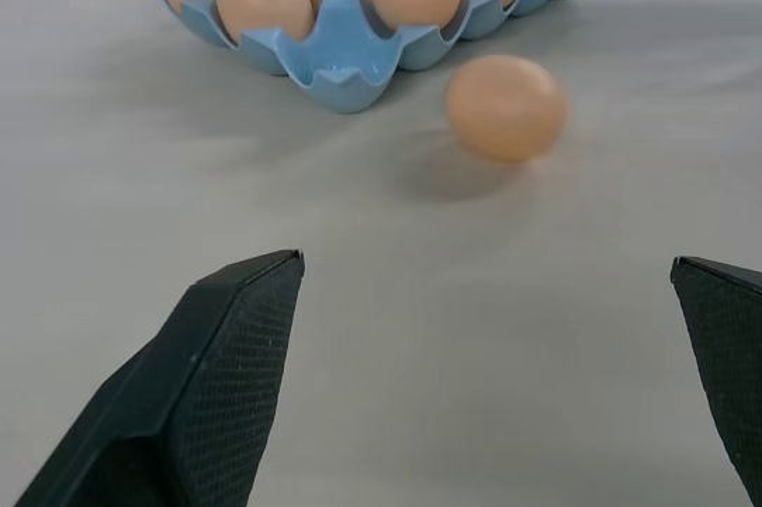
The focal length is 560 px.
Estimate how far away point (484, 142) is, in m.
0.214
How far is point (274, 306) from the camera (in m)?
0.089
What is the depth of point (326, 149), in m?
0.227
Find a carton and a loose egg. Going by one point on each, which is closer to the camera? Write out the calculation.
Carton: pixel (338, 52), depth ≈ 24.3 cm
Loose egg: pixel (506, 106), depth ≈ 19.7 cm
Compare the depths: 19.7 < 24.3
Answer: loose egg
